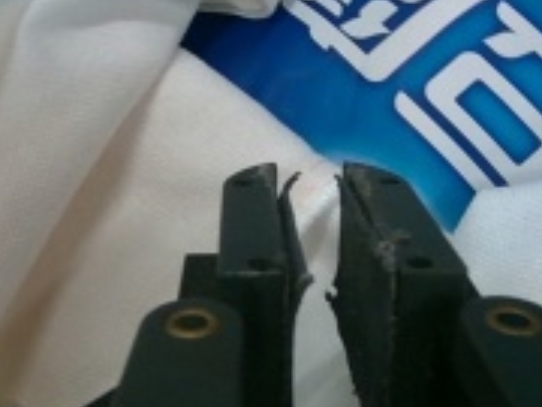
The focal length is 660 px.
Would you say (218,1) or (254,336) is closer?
(254,336)

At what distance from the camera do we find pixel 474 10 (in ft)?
0.466

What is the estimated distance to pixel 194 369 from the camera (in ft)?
0.211

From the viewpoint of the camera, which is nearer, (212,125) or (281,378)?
(281,378)

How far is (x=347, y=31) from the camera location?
146mm

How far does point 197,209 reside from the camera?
131mm

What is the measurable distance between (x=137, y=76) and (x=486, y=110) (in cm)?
7.5

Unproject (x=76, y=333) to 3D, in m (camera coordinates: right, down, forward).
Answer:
(-0.037, 0.025, 0.125)

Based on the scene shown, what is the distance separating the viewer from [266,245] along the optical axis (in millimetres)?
83

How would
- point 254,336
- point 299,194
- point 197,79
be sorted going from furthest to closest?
point 197,79 → point 299,194 → point 254,336

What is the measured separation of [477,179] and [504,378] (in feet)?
0.258

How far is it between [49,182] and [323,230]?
5.6 centimetres

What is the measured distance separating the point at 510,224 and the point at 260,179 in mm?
52

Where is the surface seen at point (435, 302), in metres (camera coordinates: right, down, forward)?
(0.019, 0.011, 0.077)

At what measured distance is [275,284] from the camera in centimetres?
7.8

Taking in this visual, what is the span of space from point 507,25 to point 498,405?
0.102 m

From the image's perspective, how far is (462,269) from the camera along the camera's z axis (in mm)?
77

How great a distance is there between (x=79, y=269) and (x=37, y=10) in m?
0.052

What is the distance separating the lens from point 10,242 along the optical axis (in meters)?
0.128

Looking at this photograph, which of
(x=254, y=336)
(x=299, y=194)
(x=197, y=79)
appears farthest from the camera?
(x=197, y=79)

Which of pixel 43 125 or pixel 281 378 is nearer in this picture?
pixel 281 378

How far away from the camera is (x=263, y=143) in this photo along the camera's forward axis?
139 millimetres

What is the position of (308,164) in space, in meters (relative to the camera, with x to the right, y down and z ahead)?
(0.008, -0.008, 0.136)
